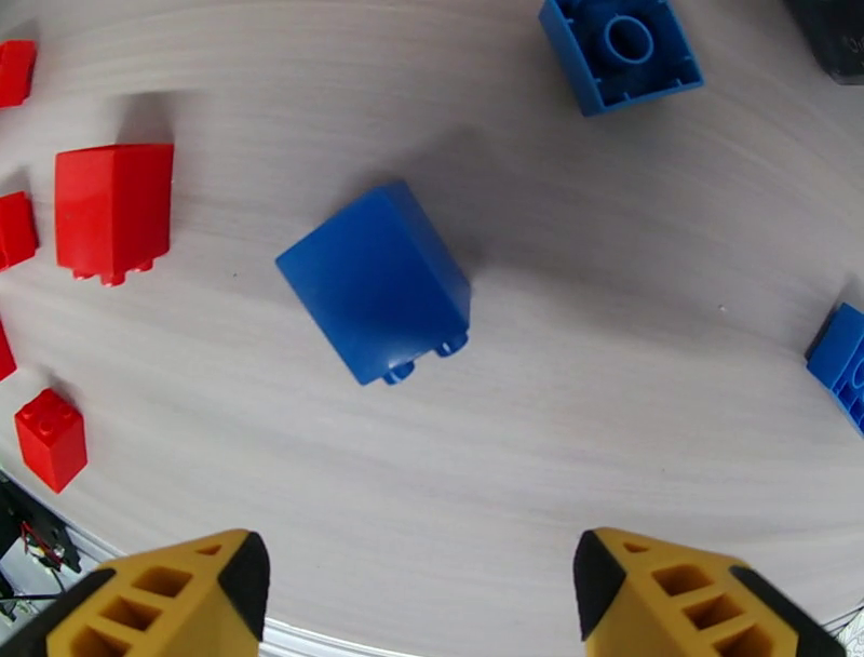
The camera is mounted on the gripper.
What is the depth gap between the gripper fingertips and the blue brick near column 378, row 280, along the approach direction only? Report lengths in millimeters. Around 37 mm to go.
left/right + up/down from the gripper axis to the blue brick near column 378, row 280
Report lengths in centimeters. You'd move 1.3 cm left and 4.9 cm up.
